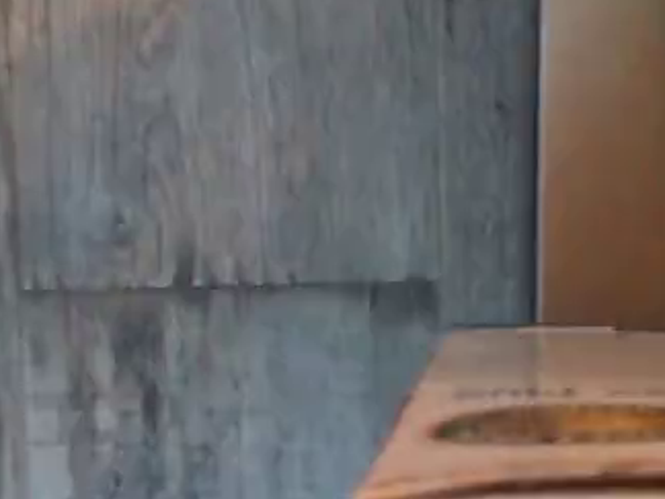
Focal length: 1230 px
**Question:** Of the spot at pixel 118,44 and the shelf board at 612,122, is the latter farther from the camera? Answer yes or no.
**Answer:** no

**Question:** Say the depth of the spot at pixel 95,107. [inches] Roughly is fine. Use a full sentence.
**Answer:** The spot at pixel 95,107 lies at roughly 16 inches from the camera.

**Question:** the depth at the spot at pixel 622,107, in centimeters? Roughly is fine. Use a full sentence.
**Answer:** The range from the camera to the spot at pixel 622,107 is 30 centimeters.

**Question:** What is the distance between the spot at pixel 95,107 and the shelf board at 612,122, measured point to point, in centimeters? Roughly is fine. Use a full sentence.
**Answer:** A straight line from the spot at pixel 95,107 to the shelf board at 612,122 would be 17 centimeters long.

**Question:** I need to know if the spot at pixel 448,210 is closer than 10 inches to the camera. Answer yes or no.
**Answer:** no

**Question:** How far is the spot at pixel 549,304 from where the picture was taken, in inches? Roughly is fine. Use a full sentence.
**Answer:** Looking through the camera, the spot at pixel 549,304 is about 12 inches away.

